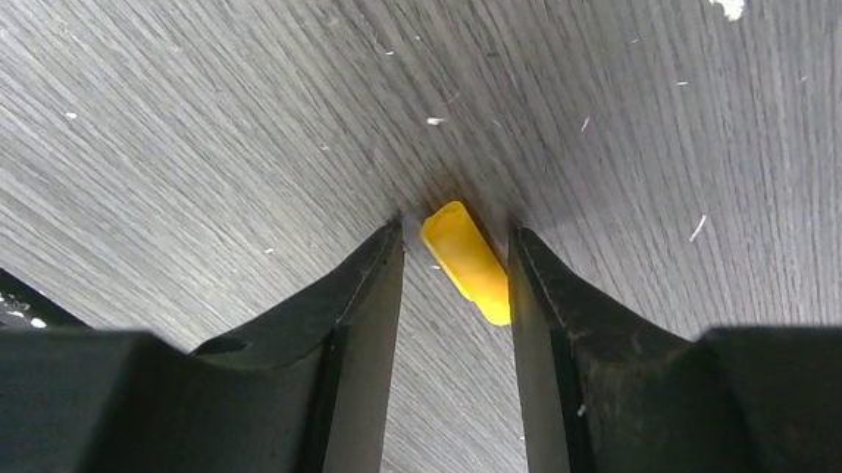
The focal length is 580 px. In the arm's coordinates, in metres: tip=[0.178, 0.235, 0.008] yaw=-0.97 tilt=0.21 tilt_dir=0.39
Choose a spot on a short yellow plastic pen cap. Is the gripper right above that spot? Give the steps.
Short yellow plastic pen cap: pixel (470, 263)
Where the gripper would land: (453, 235)
Error right in the image ≈ 0.003 m
Error up in the image ≈ -0.002 m
Image right, in the arm's axes = (cos(yaw), sin(yaw)) = (cos(-0.97), sin(-0.97)) = (0.565, -0.825)
Image up, in the arm's axes = (-sin(yaw), cos(yaw)) = (0.825, 0.565)
Move = error right * image right + error up * image up = 0.003 * (0.565, -0.825) + (-0.002) * (0.825, 0.565) = (0.000, -0.004) m
New position = tip + move = (0.178, 0.235) + (0.000, -0.004) = (0.178, 0.231) m
Length of the move = sqrt(0.000^2 + (-0.004)^2) = 0.004 m
Lined up (within 0.02 m)? 0.004 < 0.02, so yes
